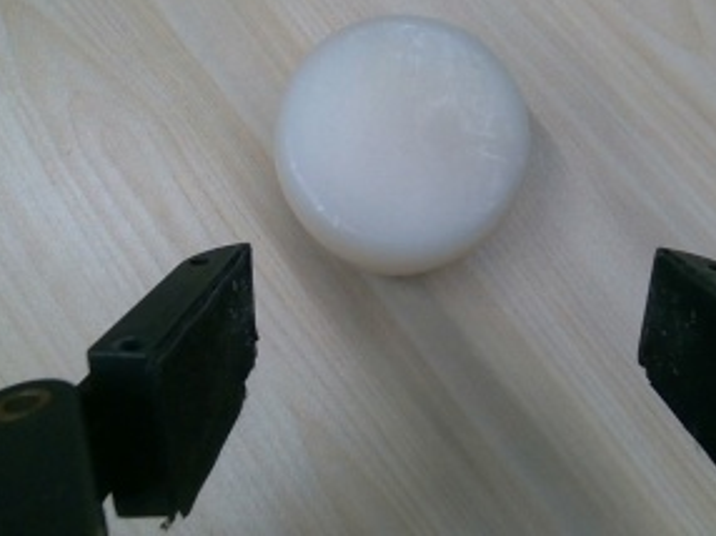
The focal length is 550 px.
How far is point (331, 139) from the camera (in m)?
0.132
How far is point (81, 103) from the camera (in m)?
0.167
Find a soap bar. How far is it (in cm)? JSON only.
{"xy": [404, 144], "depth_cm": 13.0}
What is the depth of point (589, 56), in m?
0.173
